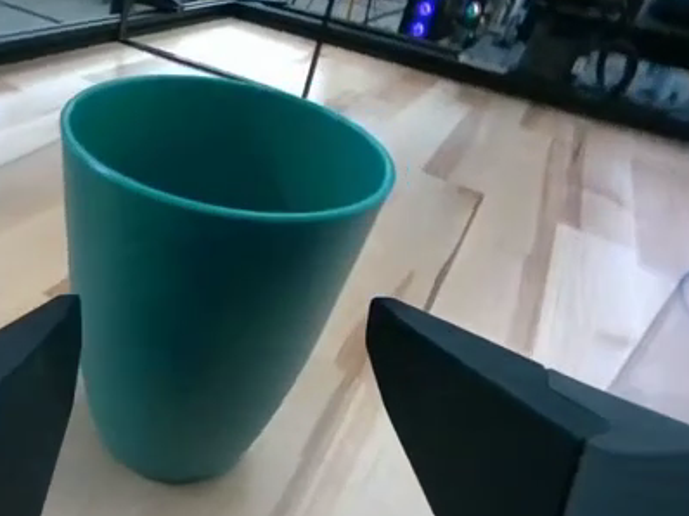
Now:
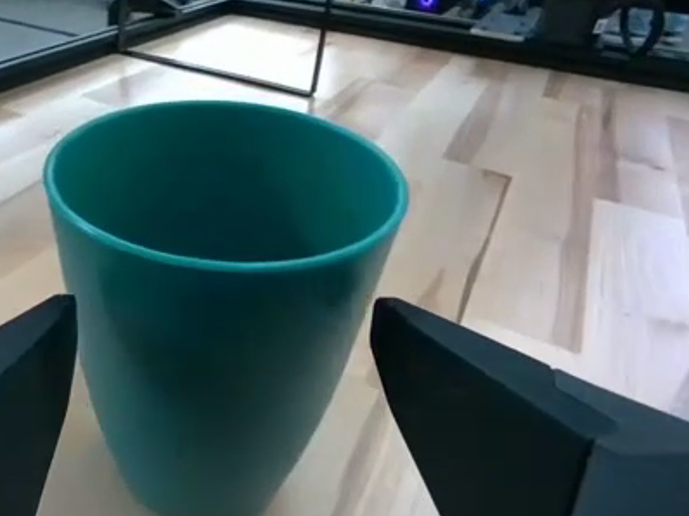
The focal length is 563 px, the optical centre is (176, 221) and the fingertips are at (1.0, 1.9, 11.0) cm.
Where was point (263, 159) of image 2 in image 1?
[262, 136]
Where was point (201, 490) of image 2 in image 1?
[173, 446]
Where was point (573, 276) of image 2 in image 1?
[532, 289]
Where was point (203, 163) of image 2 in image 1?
[205, 133]
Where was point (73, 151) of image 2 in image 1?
[90, 105]
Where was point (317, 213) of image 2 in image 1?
[307, 187]
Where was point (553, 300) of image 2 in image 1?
[511, 309]
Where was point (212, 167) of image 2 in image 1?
[213, 137]
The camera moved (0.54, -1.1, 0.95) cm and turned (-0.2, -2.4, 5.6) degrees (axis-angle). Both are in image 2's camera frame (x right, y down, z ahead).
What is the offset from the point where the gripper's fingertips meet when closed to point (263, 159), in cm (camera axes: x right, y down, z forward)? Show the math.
Match in image 1: (262, 136)
Lens distortion: small
Without the rotation = (262, 136) rotated by (0.2, 2.4, -5.6) degrees = (277, 124)
Parallax in y = 124 − 159 = -35 px
Pixels from centre = 124 − 221 = -97 px
Depth = (focal length × move down − pixels from centre × move ahead) / parallax = (563 × (-1.1) − (-97) × 0.95) / (-35) = (-619.3 − (-92.15)) / (-35) = -527.15 / (-35) = 15.1 cm
Right of the camera = (x − centre x) × depth / focal length = (263 − 176) × 15.1 / 563 = 2.3 cm
Down from the camera = (y − centre y) × depth / focal length = (159 − 221) × 15.1 / 563 = -1.7 cm
From the fingertips = (right, down, depth) − fingertips = (2.3, -1.7, 15.1) − (1.0, 1.9, 11.0) = (1.3, -3.6, 4.1) cm
If I closed now, would that point be between the fingertips? no
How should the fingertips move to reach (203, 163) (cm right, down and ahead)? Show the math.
Match in image 1: (205, 133)
Lens distortion: small
Without the rotation = (205, 133) rotated by (0.2, 2.4, -5.6) degrees = (220, 127)
Parallax in y = 127 − 163 = -36 px
Pixels from centre = 127 − 221 = -94 px
Depth = (focal length × move down − pixels from centre × move ahead) / parallax = (563 × (-1.1) − (-94) × 0.95) / (-36) = (-619.3 − (-89.3)) / (-36) = -530 / (-36) = 14.7 cm
Right of the camera = (x − centre x) × depth / focal length = (203 − 176) × 14.7 / 563 = 0.7 cm
Down from the camera = (y − centre y) × depth / focal length = (163 − 221) × 14.7 / 563 = -1.5 cm
From the fingertips = (right, down, depth) − fingertips = (0.7, -1.5, 14.7) − (1.0, 1.9, 11.0) = (-0.3, -3.4, 3.7) cm
If I closed now, would that point be between the fingertips? no
